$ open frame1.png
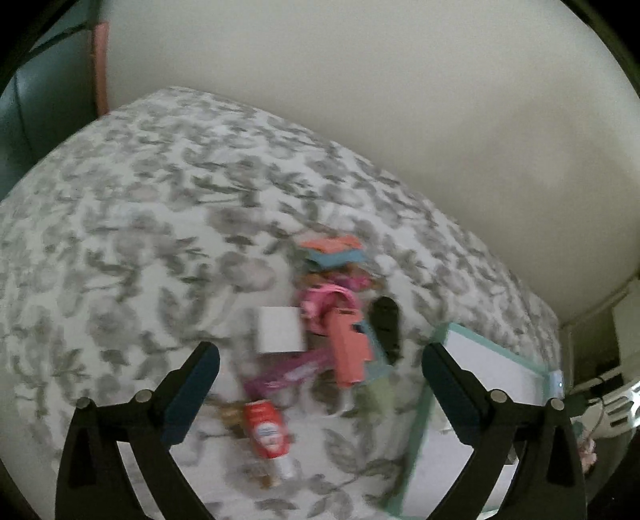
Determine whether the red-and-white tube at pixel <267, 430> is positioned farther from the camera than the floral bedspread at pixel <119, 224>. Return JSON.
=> {"estimate": false}
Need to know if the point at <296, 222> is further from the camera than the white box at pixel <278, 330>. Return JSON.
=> {"estimate": true}
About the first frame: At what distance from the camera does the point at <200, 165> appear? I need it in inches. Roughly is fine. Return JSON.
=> {"estimate_in": 13}
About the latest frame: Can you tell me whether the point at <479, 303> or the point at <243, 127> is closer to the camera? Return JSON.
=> {"estimate": "point at <479, 303>"}
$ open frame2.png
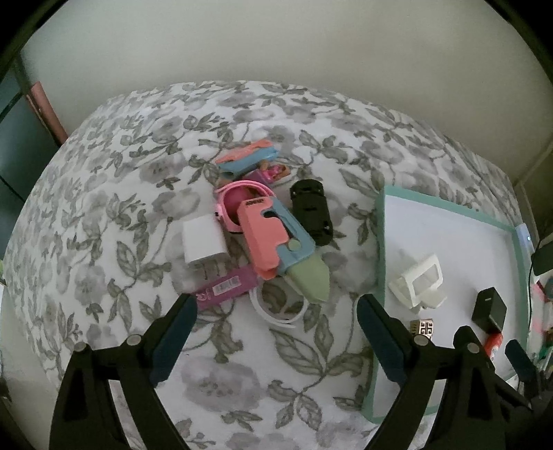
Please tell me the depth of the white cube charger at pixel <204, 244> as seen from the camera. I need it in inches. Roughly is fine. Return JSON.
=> {"estimate_in": 7}
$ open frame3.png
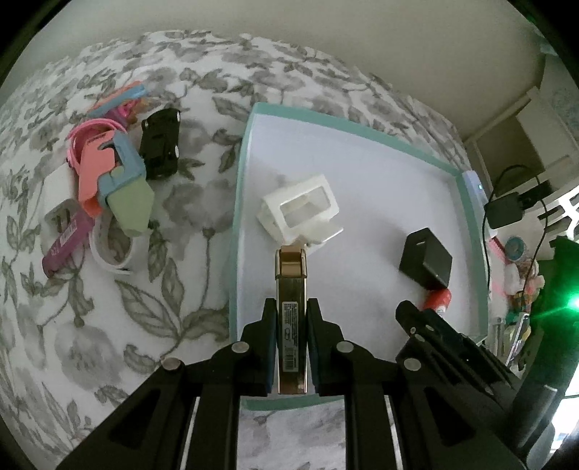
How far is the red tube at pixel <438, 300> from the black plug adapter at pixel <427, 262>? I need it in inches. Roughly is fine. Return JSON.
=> {"estimate_in": 2}
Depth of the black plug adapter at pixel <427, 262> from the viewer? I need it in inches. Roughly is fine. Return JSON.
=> {"estimate_in": 7}
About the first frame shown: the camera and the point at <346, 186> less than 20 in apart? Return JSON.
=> {"estimate": true}
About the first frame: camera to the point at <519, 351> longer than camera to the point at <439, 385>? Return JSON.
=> {"estimate": true}
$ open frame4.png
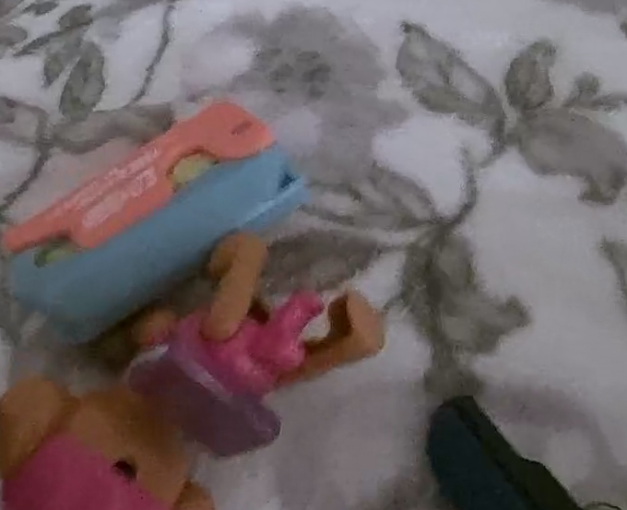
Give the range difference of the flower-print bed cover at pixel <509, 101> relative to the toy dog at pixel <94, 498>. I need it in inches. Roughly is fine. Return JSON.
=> {"estimate_in": 3}
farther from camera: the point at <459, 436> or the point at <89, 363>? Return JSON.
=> {"estimate": "point at <89, 363>"}
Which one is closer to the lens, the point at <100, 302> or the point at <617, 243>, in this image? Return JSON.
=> {"estimate": "point at <100, 302>"}
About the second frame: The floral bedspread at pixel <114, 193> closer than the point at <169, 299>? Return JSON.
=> {"estimate": false}
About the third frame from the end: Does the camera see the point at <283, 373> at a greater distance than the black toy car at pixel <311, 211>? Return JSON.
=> {"estimate": false}
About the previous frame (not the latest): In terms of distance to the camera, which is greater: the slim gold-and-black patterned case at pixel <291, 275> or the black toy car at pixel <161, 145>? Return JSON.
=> {"estimate": "black toy car"}
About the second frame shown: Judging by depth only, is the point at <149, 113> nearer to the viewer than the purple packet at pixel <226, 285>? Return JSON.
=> {"estimate": false}
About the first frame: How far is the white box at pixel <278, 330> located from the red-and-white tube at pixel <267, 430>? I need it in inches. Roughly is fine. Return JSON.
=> {"estimate_in": 4}
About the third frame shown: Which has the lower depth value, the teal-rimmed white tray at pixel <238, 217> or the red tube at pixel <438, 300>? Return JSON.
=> {"estimate": "teal-rimmed white tray"}
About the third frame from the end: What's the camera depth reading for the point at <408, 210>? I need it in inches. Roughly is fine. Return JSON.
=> {"estimate_in": 9}
